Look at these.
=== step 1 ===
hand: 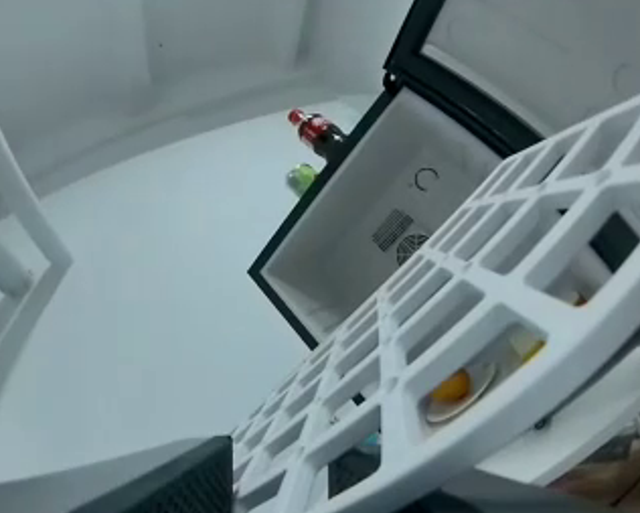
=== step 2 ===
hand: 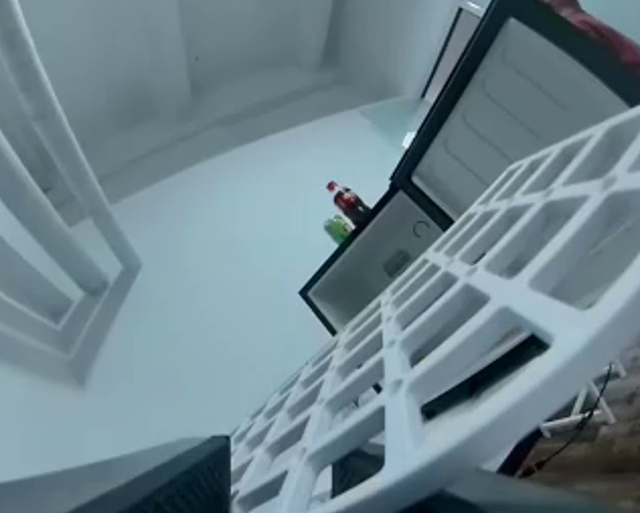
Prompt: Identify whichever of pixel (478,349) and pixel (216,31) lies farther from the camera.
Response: The more distant is pixel (216,31).

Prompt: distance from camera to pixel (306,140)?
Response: I'd say 214.5 cm.

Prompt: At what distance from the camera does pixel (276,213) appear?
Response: Roughly 172.9 cm from the viewpoint.

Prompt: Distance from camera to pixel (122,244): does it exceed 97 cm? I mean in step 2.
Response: Yep

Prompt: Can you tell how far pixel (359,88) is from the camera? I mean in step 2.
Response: About 273.6 cm from the camera.

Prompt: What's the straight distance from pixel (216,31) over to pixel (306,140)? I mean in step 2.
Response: My estimate is 108.5 cm.

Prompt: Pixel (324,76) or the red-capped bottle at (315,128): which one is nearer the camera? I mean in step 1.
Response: The red-capped bottle at (315,128), by the look of it.

